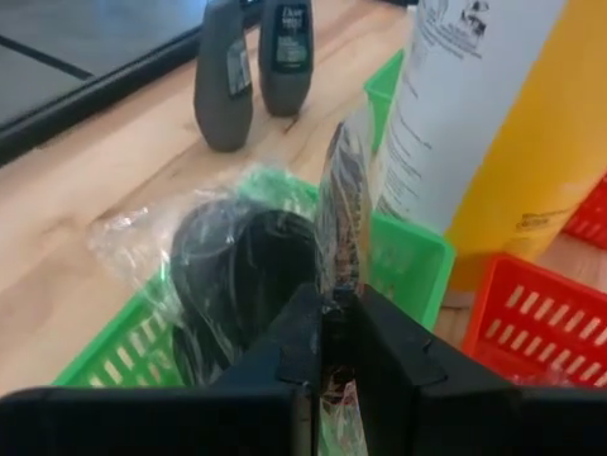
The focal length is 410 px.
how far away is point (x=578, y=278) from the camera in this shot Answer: 10.5 in
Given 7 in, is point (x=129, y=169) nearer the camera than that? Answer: no
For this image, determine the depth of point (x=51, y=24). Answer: 95.2 in
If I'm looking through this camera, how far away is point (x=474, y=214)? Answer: 7.4 in
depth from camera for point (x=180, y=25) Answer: 99.5 in
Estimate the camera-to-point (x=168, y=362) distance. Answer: 7.2 in
